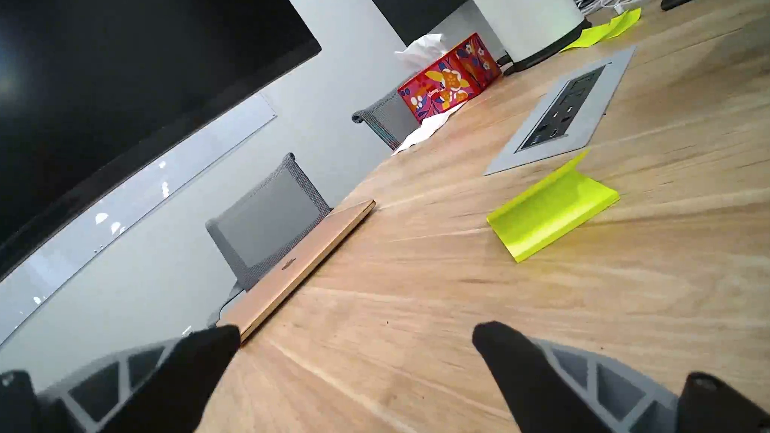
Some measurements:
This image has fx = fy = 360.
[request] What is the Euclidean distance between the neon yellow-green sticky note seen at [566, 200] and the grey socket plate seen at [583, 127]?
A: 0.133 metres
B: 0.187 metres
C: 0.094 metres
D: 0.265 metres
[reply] A
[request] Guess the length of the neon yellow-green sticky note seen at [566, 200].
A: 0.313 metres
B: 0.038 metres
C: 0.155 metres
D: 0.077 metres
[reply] D
